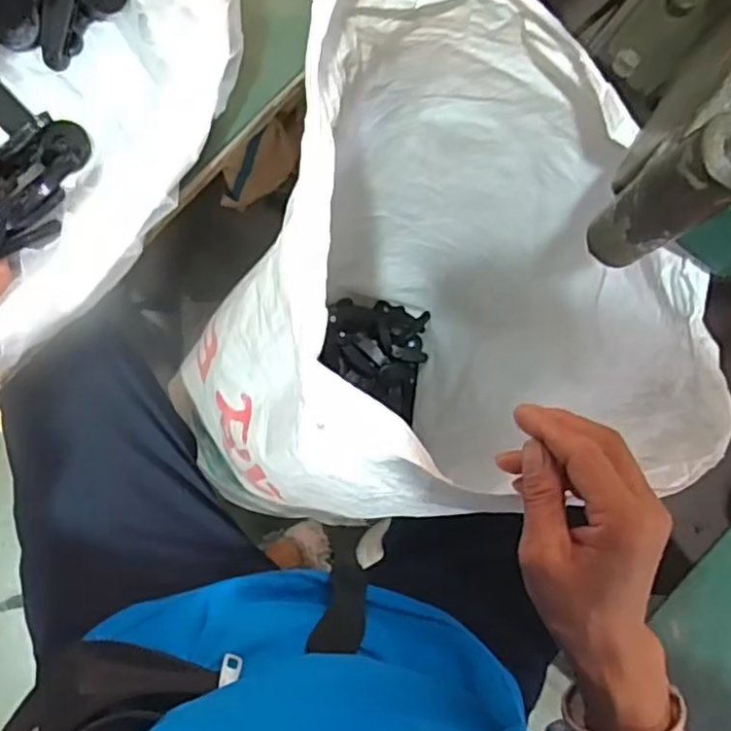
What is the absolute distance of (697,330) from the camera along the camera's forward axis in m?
0.476

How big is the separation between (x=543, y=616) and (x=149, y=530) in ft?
1.062

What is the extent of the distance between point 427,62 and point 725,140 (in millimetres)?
285

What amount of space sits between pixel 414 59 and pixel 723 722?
0.554m

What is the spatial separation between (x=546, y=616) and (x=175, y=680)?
219 mm

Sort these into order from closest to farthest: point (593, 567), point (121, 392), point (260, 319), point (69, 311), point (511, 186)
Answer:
point (593, 567)
point (69, 311)
point (260, 319)
point (121, 392)
point (511, 186)

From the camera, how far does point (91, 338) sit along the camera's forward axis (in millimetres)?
549

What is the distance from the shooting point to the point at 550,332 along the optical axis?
0.715m

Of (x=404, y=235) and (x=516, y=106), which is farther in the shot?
(x=404, y=235)

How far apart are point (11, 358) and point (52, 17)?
0.684ft

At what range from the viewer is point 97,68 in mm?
450

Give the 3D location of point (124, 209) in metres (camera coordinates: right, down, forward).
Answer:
(-0.152, -0.095, 0.424)

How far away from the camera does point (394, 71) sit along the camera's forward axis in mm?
553

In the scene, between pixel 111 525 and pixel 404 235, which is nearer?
pixel 111 525

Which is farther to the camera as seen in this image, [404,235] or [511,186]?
[404,235]

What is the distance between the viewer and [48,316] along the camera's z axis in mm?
403

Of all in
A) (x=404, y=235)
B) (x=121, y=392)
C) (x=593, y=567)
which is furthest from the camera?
(x=404, y=235)

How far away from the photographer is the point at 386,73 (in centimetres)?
55.1

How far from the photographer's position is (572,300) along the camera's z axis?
2.225 ft

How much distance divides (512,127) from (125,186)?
0.341 meters

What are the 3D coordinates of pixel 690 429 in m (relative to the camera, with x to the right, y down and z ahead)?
(0.215, 0.045, 0.455)

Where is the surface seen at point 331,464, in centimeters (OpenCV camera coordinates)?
(-2.3, 6.6, 42.9)

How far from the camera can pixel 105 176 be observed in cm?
42.7
